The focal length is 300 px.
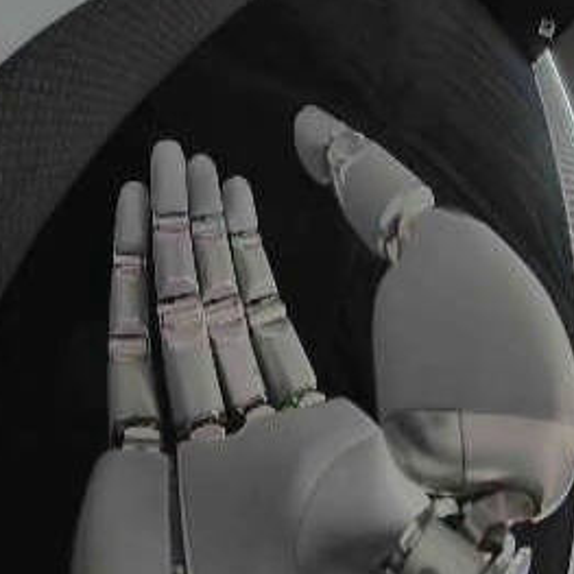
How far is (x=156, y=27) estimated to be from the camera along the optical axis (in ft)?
0.67

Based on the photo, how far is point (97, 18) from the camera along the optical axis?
0.14 meters

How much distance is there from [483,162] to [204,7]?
1319 mm

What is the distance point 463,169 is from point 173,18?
1.18m

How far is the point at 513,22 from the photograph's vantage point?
5.366ft

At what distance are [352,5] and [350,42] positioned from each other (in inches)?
10.00

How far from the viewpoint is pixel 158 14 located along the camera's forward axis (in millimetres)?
194

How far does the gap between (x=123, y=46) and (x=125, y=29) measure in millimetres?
13

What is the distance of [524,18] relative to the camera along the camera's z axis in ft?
5.14

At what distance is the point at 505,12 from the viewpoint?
1608 millimetres

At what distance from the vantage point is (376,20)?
1.04 meters

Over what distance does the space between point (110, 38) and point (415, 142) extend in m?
1.02

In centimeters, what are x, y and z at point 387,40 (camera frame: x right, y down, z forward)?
(42.3, -85.4, 102.6)

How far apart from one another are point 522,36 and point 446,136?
2.04m

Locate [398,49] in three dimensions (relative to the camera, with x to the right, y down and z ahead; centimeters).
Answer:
(48.0, -83.7, 104.5)

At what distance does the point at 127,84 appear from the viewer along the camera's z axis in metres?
0.21

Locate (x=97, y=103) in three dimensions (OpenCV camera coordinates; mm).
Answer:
(-158, -111, 191)

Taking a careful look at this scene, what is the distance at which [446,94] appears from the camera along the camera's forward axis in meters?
1.10
